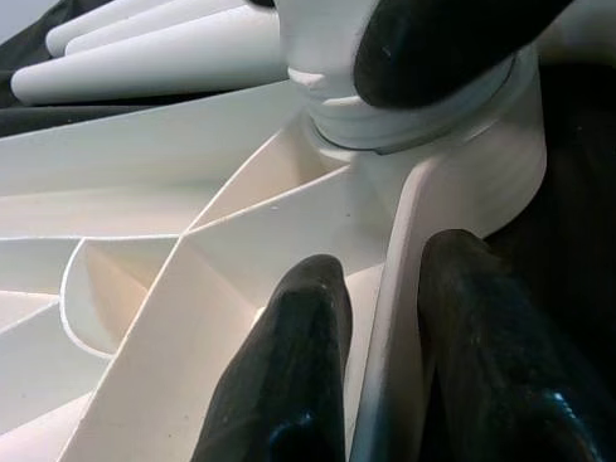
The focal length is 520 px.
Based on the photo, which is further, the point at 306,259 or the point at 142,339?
the point at 142,339

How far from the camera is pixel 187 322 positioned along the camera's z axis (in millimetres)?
134

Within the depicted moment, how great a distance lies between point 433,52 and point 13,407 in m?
0.171

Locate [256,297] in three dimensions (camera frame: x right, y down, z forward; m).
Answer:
(-0.015, 0.019, 0.150)

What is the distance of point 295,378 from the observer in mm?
63

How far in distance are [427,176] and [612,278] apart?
0.046m

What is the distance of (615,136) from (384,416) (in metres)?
0.099

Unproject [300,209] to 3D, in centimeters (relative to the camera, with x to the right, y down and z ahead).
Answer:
(-0.2, -0.6, 13.1)

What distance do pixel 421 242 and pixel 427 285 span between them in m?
0.015

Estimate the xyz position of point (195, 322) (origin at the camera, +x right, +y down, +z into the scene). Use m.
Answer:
(-0.029, 0.024, 0.136)

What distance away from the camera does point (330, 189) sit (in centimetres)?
12.5

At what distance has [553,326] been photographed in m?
0.065

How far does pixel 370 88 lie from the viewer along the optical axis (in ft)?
0.273

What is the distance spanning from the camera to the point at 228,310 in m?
0.146

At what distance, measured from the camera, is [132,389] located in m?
0.117

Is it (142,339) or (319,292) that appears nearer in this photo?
(319,292)

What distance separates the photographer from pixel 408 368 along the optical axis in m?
0.087

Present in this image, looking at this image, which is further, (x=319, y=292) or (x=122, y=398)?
(x=122, y=398)

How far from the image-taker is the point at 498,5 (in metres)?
0.067

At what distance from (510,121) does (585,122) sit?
3.8 cm

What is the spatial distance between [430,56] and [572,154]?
7.5 centimetres
